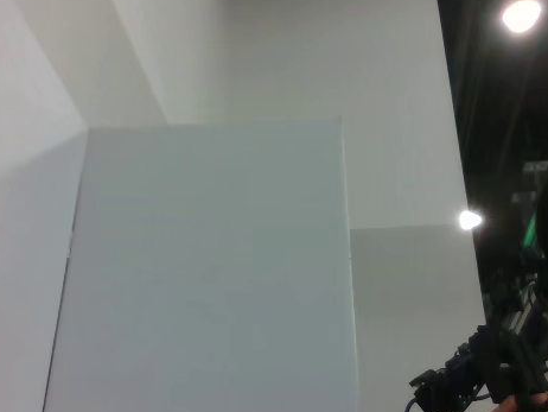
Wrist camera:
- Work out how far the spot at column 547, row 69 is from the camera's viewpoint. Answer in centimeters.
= 459
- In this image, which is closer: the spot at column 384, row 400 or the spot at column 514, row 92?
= spot at column 384, row 400
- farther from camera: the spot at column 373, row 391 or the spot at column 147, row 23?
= spot at column 373, row 391
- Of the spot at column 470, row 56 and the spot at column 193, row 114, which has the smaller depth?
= spot at column 193, row 114
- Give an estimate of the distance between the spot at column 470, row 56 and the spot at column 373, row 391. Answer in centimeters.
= 316
